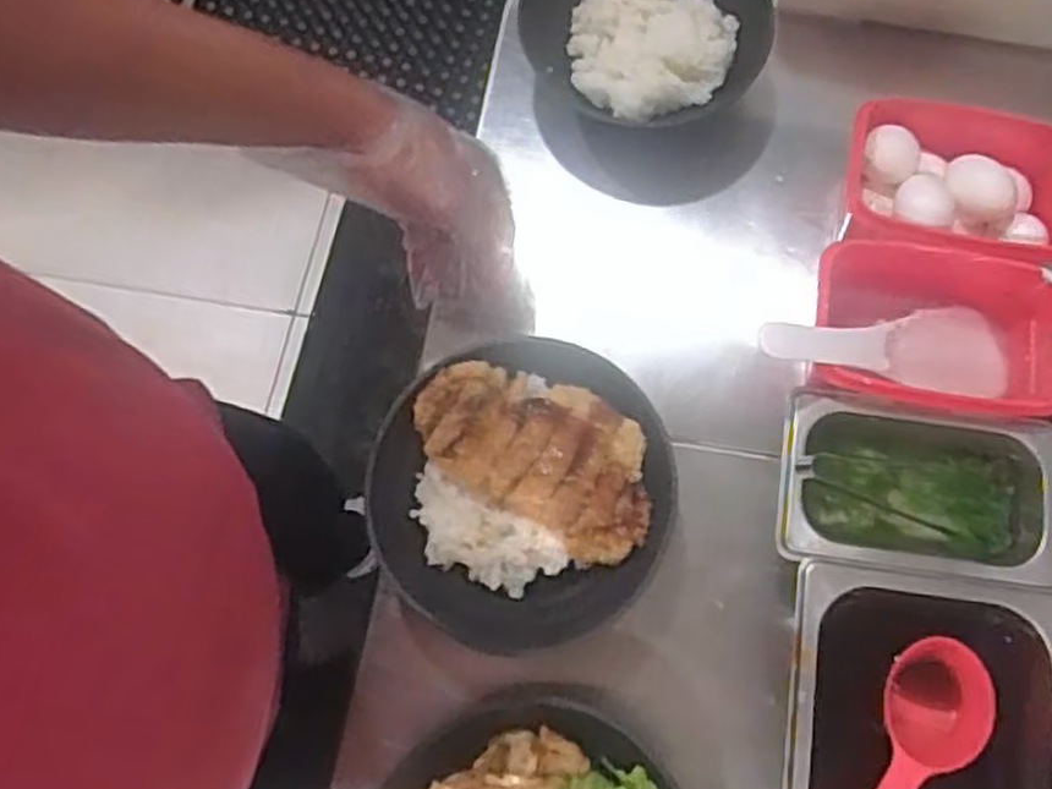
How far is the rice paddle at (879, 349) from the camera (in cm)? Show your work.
Opposite edges: (760, 329), (1008, 366)
Real size ≈ 16.5 cm
Apparent size = sqrt((1008 - 760)^2 + (366 - 329)^2) = 251 px
Focal length ≈ 900 px
Depth = focal length * real size / apparent size = 900 * 16.5 / 251 = 59.2 cm
